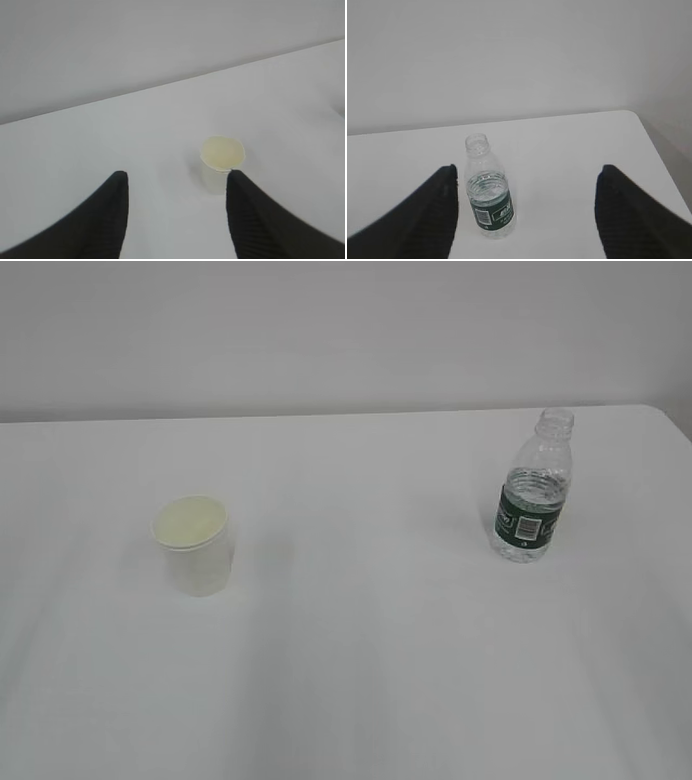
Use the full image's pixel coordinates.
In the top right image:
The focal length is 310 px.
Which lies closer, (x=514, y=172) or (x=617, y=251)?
(x=617, y=251)

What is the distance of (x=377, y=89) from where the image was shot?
0.703 m

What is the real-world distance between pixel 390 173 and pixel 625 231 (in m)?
0.617

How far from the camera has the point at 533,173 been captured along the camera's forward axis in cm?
59.2

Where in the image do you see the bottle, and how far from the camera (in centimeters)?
[489, 190], 43.7 centimeters

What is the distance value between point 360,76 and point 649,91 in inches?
24.72

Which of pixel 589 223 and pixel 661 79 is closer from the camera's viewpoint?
pixel 589 223

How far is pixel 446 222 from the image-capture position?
0.353ft

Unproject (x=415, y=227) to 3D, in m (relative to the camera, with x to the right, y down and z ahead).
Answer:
(-0.026, 0.024, 0.081)

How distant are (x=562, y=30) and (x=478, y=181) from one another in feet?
1.126

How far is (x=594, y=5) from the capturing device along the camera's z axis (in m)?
0.567

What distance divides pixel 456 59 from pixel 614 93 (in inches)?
13.84

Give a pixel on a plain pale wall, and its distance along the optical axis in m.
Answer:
(526,46), 0.628 m

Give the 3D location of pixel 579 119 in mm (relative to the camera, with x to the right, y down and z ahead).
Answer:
(136, -23, 711)

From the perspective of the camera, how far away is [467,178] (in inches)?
17.21

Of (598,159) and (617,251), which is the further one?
(598,159)

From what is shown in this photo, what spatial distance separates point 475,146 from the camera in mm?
408

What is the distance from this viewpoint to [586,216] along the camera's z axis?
50.3 cm

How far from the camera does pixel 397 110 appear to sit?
0.739 meters
